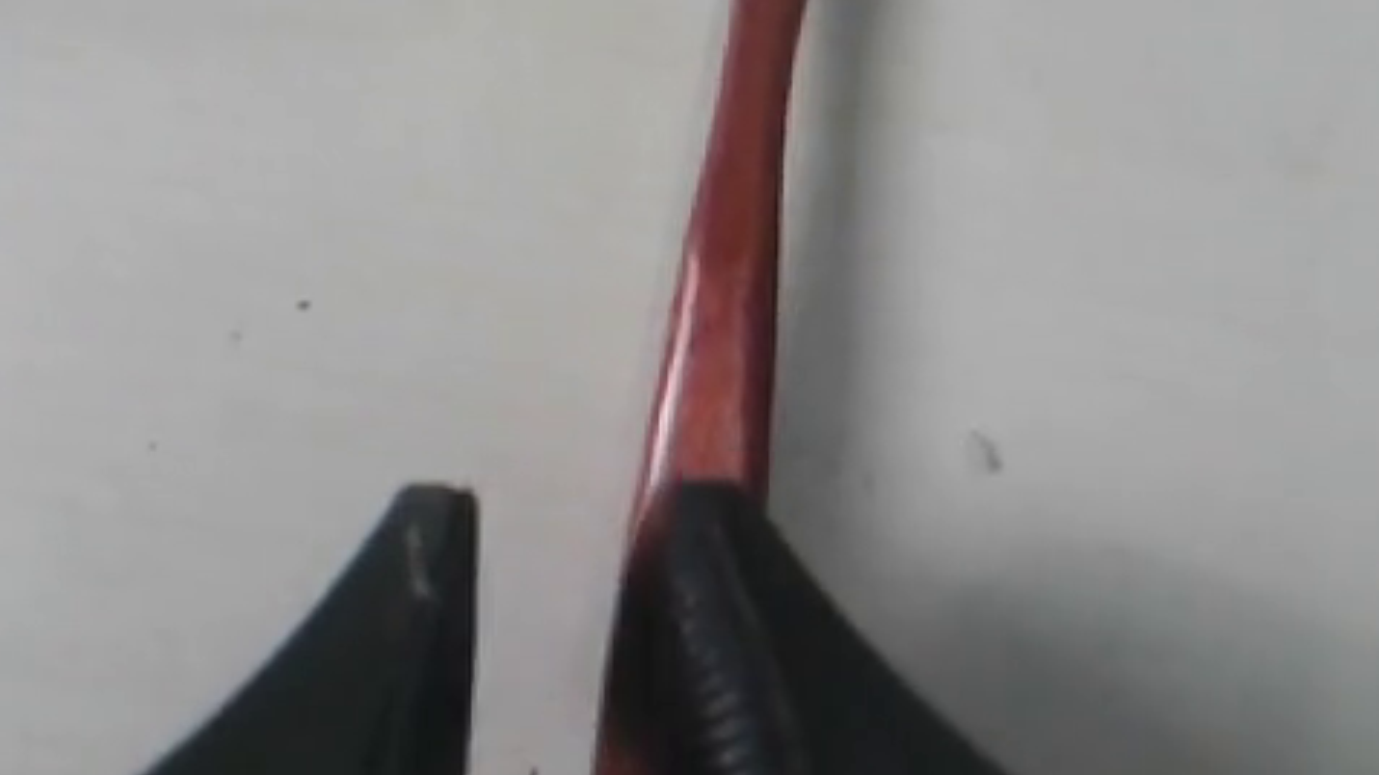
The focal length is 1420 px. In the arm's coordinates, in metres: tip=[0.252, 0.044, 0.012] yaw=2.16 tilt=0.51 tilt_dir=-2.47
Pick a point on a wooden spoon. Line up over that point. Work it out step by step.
Wooden spoon: at (750, 151)
Where the gripper would land: (588, 552)
Offset right in the image ≈ 0.016 m
Offset up in the image ≈ 0.041 m
Image right, in the arm's axes = (cos(yaw), sin(yaw)) = (cos(2.16), sin(2.16)) = (-0.556, 0.831)
Image up, in the arm's axes = (-sin(yaw), cos(yaw)) = (-0.831, -0.556)
Move = offset right × image right + offset up × image up = 0.016 × (-0.556, 0.831) + 0.041 × (-0.831, -0.556) = (-0.043, -0.010) m
New position = tip + move = (0.252, 0.044) + (-0.043, -0.010) = (0.209, 0.034) m
Length of the move = √((-0.043)² + (-0.010)²) = 0.044 m
Lined up before the move (within 0.02 m)? 0.044 ≥ 0.02, so no
